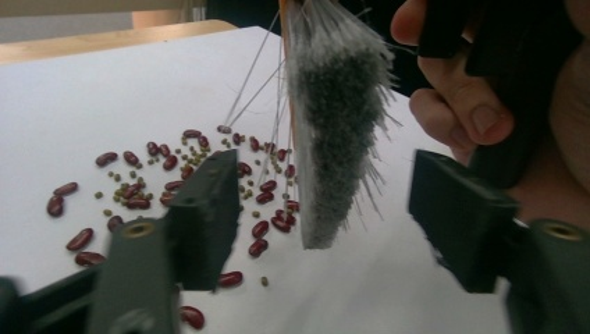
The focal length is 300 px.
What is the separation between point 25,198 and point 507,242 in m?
0.261

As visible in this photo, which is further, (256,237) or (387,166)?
(387,166)

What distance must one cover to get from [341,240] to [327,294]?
47 mm

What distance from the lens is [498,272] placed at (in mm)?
73

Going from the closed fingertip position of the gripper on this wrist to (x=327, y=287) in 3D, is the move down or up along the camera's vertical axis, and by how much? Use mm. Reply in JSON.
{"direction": "down", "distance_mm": 71}

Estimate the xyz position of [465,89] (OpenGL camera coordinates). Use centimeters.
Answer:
(7.4, 3.4, -13.1)

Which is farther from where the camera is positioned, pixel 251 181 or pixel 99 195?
pixel 251 181

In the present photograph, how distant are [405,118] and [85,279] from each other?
40.6 cm

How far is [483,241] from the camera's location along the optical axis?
71mm

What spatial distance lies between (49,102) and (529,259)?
358mm

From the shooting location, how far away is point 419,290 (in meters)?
0.208

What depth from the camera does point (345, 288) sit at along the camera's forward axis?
0.197 m

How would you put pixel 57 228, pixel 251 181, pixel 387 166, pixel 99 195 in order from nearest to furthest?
pixel 57 228
pixel 99 195
pixel 251 181
pixel 387 166

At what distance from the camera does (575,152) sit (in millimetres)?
116

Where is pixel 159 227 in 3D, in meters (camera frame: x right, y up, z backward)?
(-0.031, -0.014, -0.069)

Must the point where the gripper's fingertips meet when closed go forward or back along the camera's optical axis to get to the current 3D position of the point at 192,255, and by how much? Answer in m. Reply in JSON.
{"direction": "back", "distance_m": 0.040}

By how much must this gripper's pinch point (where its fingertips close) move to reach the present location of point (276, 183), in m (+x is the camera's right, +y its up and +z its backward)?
(-0.025, -0.006, -0.143)

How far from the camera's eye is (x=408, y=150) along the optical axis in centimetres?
34.7

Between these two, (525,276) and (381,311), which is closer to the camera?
(525,276)

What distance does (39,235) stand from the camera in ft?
0.593

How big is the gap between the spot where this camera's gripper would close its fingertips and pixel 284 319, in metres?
0.102

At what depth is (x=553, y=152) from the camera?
5.09 inches

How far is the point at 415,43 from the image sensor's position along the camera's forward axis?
133mm

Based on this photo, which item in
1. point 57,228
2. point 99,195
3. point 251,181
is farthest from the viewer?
point 251,181

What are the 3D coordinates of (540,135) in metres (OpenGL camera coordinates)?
(0.106, 0.014, -0.129)

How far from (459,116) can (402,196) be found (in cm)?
15.7

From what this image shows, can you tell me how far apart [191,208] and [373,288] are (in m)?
0.168
